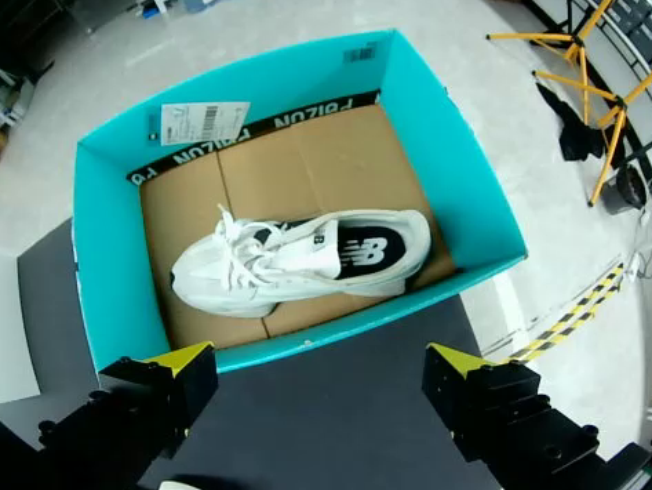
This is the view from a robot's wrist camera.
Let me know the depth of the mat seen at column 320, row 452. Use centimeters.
31.3
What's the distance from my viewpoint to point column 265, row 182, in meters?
0.382
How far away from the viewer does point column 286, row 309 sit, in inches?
13.6
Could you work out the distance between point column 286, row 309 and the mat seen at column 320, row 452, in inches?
7.9
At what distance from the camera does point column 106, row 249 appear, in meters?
0.266
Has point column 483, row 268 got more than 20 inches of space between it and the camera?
No
